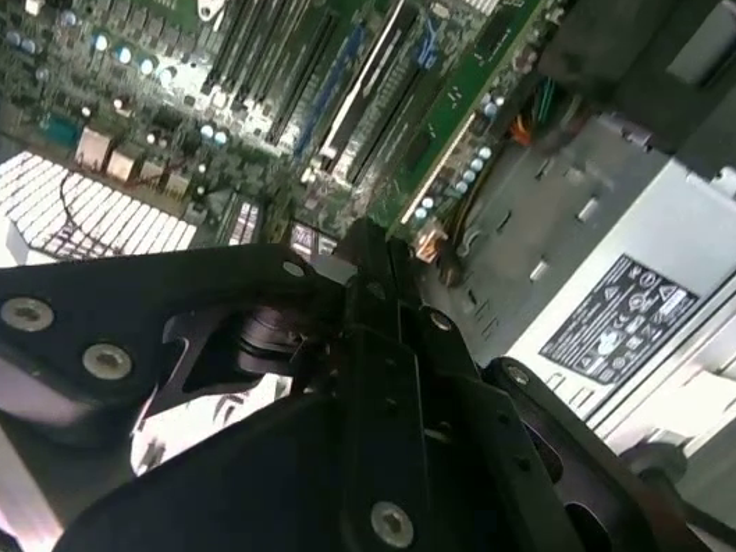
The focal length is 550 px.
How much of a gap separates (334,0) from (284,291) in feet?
0.904

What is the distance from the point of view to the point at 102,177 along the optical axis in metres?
0.340

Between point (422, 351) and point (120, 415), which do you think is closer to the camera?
point (120, 415)

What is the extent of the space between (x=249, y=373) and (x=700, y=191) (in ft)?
0.727

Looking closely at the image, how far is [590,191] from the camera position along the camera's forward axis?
278mm

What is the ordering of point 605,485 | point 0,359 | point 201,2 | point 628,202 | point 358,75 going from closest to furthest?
point 0,359 → point 605,485 → point 628,202 → point 358,75 → point 201,2

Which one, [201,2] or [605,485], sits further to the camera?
[201,2]

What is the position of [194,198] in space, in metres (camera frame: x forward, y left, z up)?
(0.373, 0.119, 0.053)

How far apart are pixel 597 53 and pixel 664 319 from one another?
0.134 meters

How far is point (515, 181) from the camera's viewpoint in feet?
1.150

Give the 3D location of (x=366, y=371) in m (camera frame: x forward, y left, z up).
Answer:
(0.091, 0.000, -0.016)

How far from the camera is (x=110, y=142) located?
33.3 cm

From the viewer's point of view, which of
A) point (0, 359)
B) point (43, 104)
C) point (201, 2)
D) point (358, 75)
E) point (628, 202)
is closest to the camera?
point (0, 359)

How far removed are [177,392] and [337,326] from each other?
0.037 m

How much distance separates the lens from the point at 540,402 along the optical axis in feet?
0.390

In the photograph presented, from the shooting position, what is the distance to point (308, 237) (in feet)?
1.265

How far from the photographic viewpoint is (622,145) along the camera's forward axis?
269 mm

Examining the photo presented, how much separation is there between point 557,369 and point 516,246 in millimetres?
72

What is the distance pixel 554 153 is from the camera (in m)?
0.321

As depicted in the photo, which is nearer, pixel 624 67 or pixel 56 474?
pixel 56 474

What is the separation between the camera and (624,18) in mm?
268

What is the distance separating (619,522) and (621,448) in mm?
516

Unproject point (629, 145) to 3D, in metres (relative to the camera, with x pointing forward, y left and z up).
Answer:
(0.264, -0.122, 0.061)
